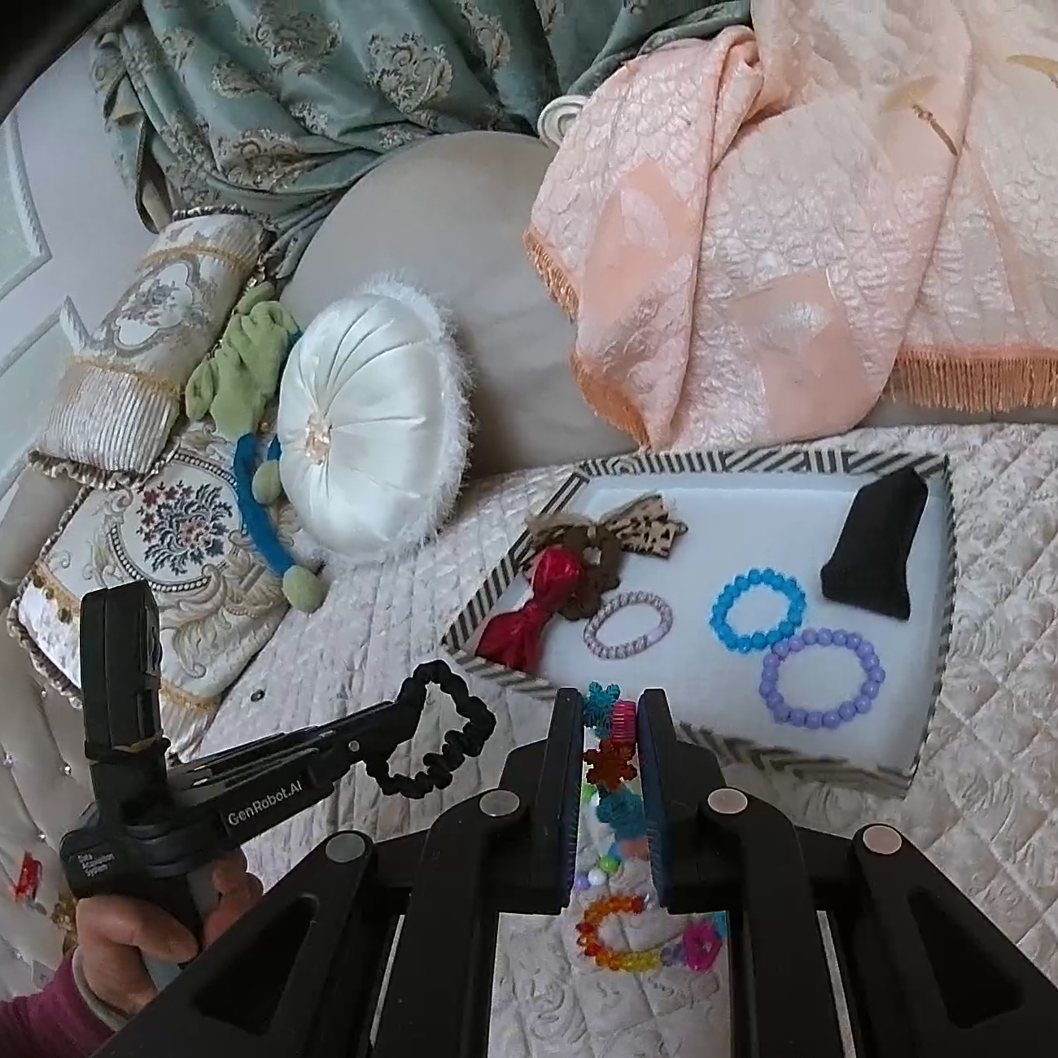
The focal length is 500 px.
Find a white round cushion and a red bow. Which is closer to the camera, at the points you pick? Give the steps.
White round cushion: pixel (371, 398), depth ≈ 51.4 cm
Red bow: pixel (511, 637), depth ≈ 35.5 cm
Depths: 35.5 < 51.4
Answer: red bow
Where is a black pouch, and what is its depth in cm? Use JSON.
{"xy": [863, 574], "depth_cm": 25.7}
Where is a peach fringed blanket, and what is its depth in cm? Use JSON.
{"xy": [764, 207], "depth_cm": 31.6}
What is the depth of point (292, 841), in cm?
32.3
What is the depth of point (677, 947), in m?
0.180
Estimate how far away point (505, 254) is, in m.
0.477
